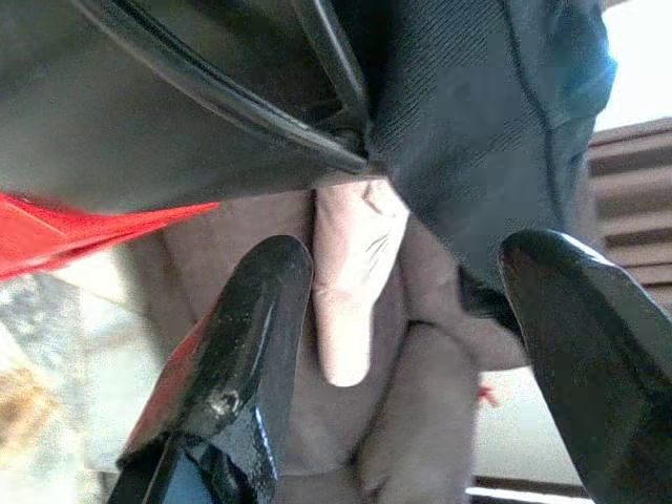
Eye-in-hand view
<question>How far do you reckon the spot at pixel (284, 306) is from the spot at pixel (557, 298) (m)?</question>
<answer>0.050 m</answer>
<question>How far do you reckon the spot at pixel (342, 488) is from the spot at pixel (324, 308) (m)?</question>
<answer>0.389 m</answer>
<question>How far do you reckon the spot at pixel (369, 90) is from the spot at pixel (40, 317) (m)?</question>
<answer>0.808 m</answer>
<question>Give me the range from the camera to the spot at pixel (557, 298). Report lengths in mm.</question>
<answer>79 mm</answer>
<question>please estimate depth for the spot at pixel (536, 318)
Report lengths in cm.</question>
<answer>8.7 cm</answer>
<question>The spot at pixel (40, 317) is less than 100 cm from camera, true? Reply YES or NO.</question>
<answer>YES</answer>
